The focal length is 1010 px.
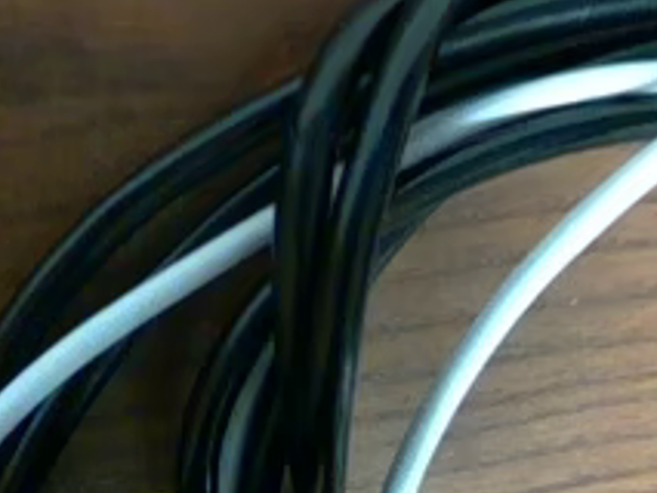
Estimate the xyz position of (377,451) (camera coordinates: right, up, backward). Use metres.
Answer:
(0.005, -0.023, -0.111)

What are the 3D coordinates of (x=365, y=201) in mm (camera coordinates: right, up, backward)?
(3, 4, -92)

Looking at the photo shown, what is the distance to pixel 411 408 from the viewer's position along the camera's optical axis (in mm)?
112

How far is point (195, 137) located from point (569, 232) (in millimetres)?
41

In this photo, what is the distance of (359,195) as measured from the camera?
0.092 meters

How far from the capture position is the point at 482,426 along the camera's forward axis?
4.57 inches

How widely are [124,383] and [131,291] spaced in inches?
0.44

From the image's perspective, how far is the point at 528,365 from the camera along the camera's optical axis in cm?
11.7

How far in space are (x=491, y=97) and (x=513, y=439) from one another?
4.1 centimetres

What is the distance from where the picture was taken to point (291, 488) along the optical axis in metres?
0.099

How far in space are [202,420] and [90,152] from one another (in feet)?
0.094

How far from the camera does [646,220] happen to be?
0.395 feet

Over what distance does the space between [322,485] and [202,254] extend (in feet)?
0.081

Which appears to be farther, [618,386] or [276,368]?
[618,386]

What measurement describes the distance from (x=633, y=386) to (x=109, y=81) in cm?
7.1

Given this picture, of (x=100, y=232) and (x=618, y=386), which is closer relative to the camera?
(x=100, y=232)

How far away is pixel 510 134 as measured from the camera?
0.104 m

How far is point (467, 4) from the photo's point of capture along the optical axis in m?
0.100

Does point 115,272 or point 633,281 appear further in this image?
point 633,281

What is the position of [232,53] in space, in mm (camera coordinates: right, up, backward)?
(-10, 19, -99)

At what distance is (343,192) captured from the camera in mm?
92
